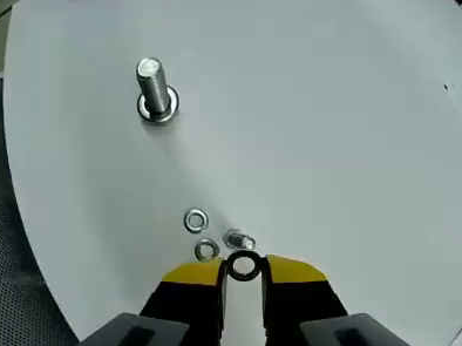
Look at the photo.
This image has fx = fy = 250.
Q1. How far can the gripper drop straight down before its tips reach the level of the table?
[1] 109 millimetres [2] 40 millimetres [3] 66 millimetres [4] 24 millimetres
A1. [3] 66 millimetres

